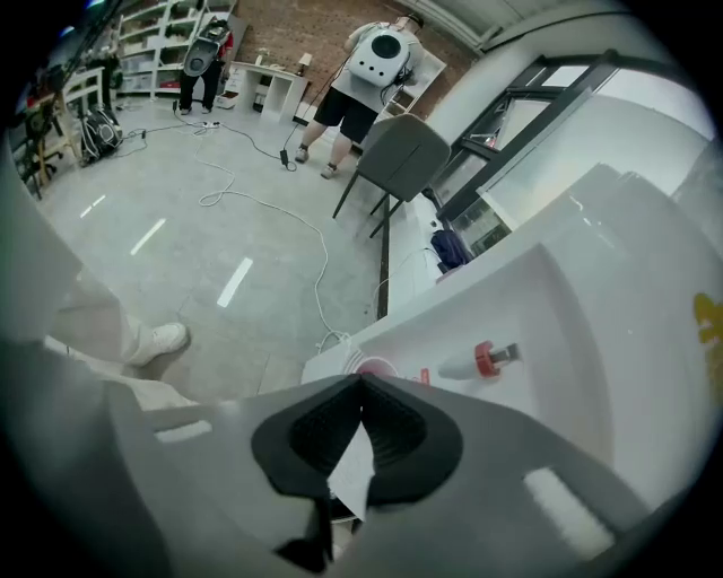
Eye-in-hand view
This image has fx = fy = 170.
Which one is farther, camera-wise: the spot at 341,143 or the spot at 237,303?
spot at 341,143

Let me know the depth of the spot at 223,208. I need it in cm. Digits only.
75.6

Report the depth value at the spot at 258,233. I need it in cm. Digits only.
81.3

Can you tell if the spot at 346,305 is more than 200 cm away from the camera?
nope

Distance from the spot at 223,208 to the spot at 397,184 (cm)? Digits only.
100.4

